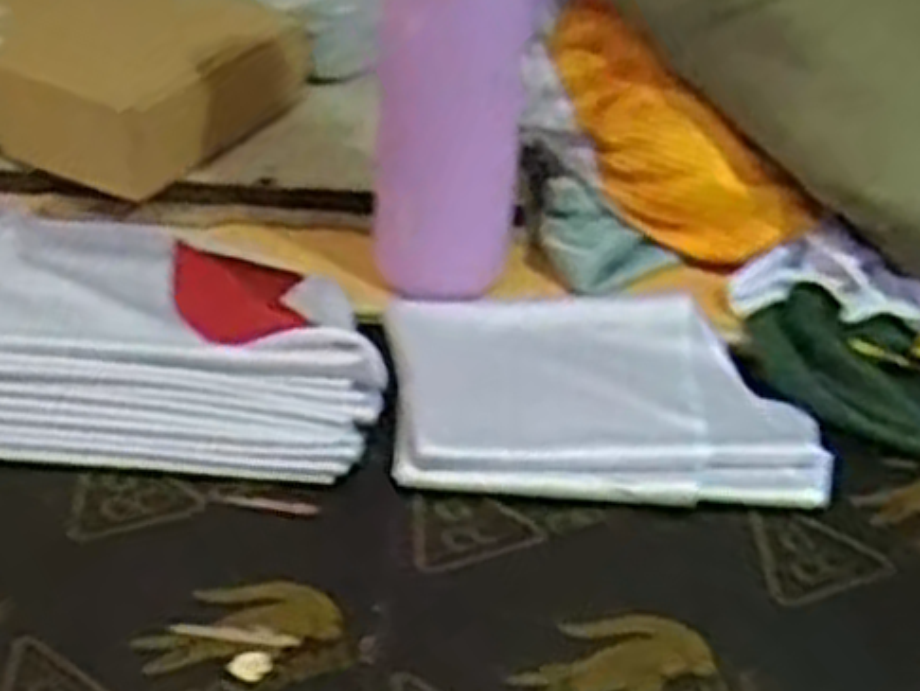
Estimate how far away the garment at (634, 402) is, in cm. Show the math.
Edges: (394, 443), (832, 454)
Real span ≈ 27.8 cm
Span in pixels = √((832 - 394)² + (454 - 443)²) = 438 px
Focal length ≈ 1490 px
Distance = focal length · real span / span in pixels = 1490 · 27.8 / 438 = 94.6 cm
